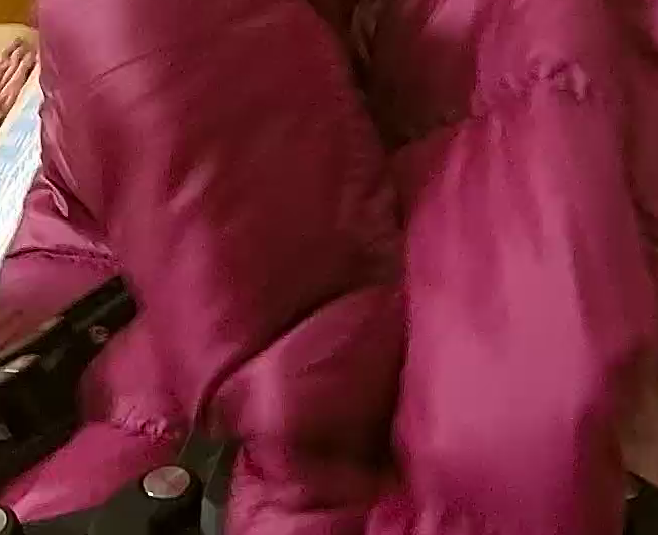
Operator: Check which of the spot at pixel (92, 242) and the spot at pixel (387, 251) is farther from the camera.
Robot: The spot at pixel (92, 242)
Operator: Depth of the spot at pixel (170, 476) from the viewer? A rough figure will do. Write numbers in words.
Robot: Eight centimetres
Operator: Estimate the camera's range to the spot at pixel (269, 481). A rough figure will do. Write numbers in words.
Robot: Eight centimetres
